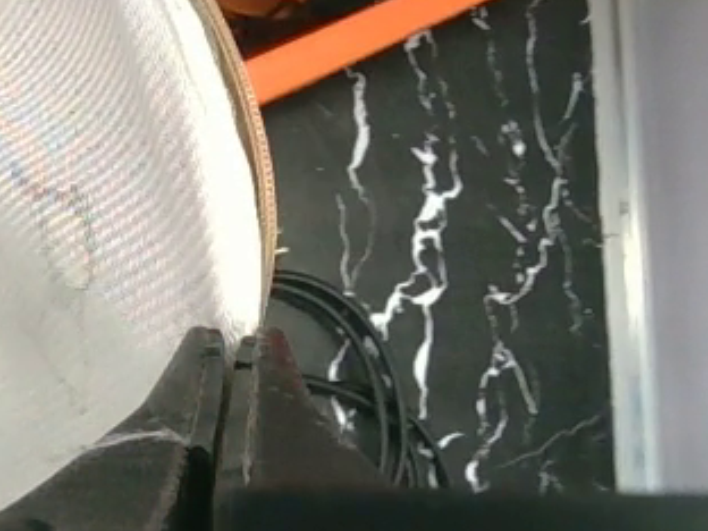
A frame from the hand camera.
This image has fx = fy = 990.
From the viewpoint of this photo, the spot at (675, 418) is 56 centimetres away.
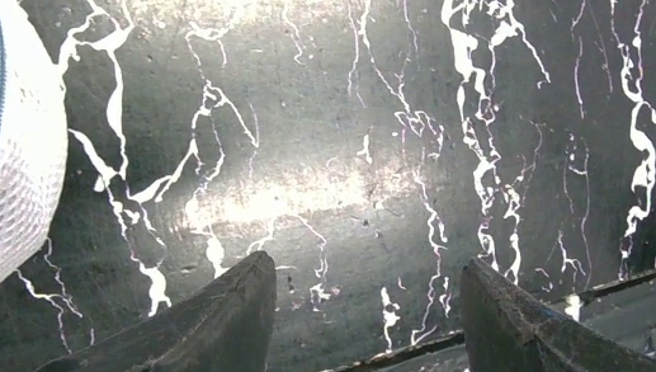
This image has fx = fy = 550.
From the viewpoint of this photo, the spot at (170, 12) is 27 centimetres away.
